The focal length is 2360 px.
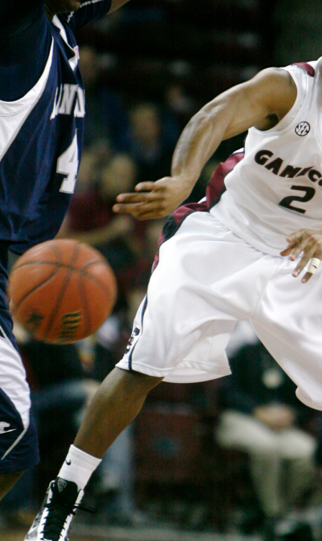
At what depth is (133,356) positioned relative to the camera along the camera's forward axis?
25.5 feet

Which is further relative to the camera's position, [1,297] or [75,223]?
[75,223]

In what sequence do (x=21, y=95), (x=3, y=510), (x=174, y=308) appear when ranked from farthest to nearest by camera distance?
(x=3, y=510) → (x=174, y=308) → (x=21, y=95)

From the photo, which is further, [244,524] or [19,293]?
[244,524]

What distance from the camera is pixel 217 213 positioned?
28.6ft

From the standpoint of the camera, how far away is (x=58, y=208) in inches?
275

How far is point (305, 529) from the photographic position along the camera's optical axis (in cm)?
1519

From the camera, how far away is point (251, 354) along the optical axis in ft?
51.8

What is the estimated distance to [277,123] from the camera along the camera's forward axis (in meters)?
8.15

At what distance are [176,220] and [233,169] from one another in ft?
0.93

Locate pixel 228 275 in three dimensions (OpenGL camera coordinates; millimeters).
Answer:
(235, -16, -8235)

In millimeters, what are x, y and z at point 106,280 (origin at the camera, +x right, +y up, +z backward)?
(-195, -37, -8456)

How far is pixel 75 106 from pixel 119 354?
8.99 m

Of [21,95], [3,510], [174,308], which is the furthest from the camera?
[3,510]

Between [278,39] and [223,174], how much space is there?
1443 cm

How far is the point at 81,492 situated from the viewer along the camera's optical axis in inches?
307

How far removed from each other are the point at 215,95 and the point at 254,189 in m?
13.2

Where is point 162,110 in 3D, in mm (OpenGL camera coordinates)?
(9, 1375, -20153)

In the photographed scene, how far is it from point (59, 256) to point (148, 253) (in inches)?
337

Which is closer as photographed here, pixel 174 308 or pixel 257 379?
pixel 174 308

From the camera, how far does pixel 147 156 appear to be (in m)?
18.7

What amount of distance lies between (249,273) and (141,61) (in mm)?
13777

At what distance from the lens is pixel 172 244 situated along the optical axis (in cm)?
836
